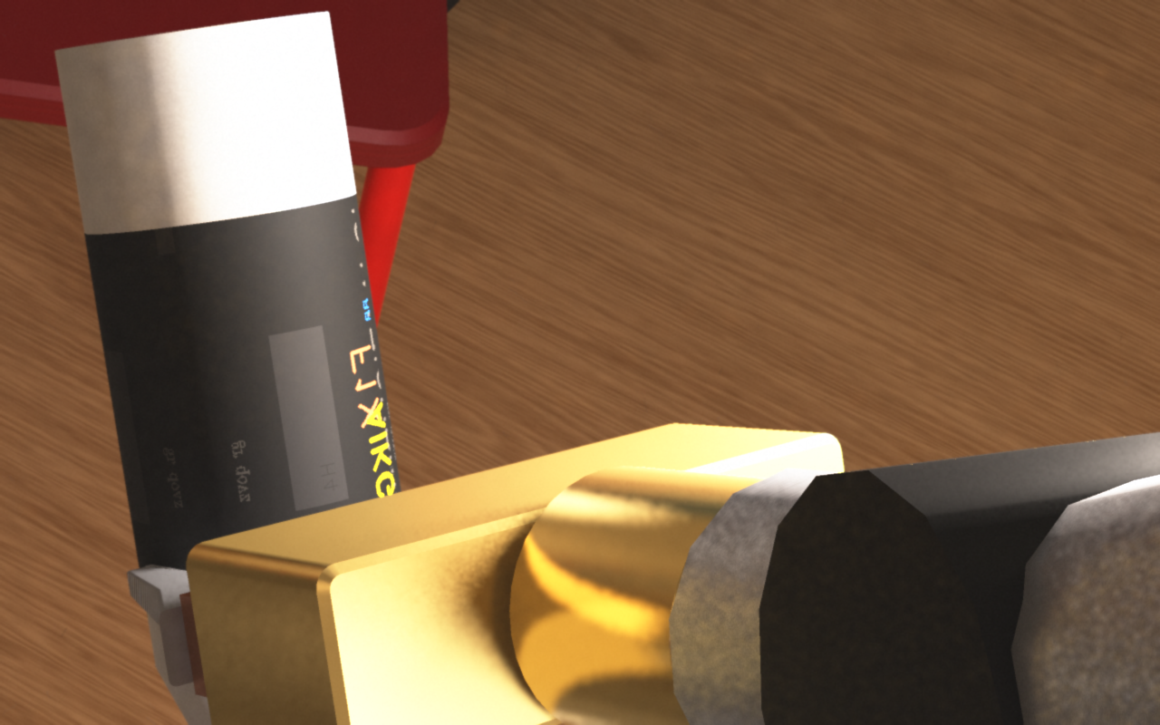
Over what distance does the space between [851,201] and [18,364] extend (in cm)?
76.3

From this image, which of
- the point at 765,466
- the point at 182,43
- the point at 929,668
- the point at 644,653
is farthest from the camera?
the point at 182,43

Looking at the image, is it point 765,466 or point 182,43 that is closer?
point 765,466

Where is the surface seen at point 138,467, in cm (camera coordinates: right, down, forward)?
(-9.6, 2.3, 59.0)

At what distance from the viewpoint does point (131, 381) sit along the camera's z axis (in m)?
0.585

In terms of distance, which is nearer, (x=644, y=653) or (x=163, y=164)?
(x=644, y=653)

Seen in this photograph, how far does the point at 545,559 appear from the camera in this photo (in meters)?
0.482

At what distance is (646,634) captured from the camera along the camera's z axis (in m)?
0.454

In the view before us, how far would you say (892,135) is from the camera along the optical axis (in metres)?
2.483

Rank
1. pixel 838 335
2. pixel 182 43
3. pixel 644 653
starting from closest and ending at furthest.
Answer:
pixel 644 653, pixel 182 43, pixel 838 335

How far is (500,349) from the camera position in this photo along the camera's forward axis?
217.5cm

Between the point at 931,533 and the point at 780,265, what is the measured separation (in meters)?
1.961

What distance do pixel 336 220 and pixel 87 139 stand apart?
56mm

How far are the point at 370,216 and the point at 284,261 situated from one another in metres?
1.096

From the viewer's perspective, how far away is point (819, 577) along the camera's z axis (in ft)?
1.310

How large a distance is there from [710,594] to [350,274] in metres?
0.177

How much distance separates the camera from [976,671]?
360mm

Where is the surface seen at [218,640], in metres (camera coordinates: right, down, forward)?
(-0.067, 0.051, 0.505)

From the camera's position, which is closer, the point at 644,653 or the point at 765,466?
the point at 644,653

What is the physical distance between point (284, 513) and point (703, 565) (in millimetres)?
161

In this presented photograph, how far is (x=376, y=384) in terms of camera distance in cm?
59.8

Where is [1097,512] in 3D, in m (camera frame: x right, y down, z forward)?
(0.068, 0.020, 0.359)

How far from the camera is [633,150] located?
7.830ft
